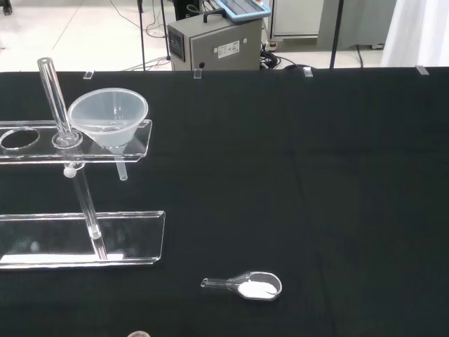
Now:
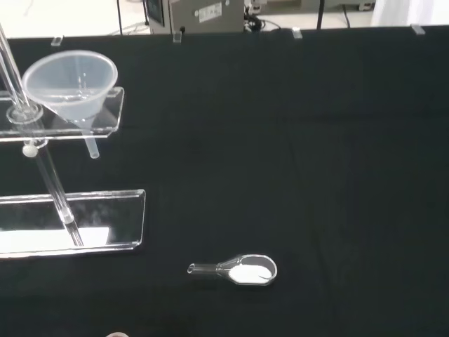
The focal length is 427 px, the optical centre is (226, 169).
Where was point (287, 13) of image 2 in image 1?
[302, 51]
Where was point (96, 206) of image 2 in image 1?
[121, 224]
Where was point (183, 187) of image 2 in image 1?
[199, 210]
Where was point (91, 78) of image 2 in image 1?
[125, 111]
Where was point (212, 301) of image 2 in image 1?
[222, 312]
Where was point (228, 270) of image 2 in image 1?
[237, 285]
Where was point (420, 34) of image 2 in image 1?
[424, 76]
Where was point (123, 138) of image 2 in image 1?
[148, 164]
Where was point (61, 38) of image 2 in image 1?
[92, 72]
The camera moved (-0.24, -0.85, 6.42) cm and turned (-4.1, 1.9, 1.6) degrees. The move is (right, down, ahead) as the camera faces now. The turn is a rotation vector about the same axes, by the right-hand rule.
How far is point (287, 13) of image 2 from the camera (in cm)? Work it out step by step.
Same point in image 1: (302, 51)
Lens distortion: small
Corrected for the turn = (302, 51) rotated by (4.1, -1.9, -1.6) degrees = (285, 16)
Parallax in y = 16 - 13 = 3 px, too small to triangulate
Depth ~ 252.8 cm
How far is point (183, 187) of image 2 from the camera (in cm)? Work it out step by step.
Same point in image 1: (199, 210)
Lens distortion: small
Corrected for the turn = (199, 210) rotated by (4.1, -1.9, -1.6) degrees = (186, 180)
Parallax in y = 180 - 187 = -7 px, too small to triangulate
Depth ~ 62.8 cm
